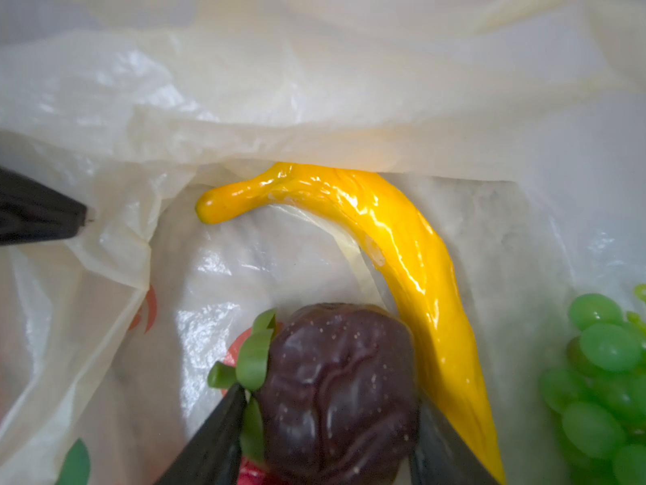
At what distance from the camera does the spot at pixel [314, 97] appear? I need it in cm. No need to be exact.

I'd estimate 6cm.

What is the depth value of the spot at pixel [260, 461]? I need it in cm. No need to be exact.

About 8cm.

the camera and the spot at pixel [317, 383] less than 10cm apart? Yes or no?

Yes

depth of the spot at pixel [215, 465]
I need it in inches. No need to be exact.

Approximately 3in.

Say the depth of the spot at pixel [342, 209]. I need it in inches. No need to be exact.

4in or so.

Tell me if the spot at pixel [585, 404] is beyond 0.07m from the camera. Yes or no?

Yes

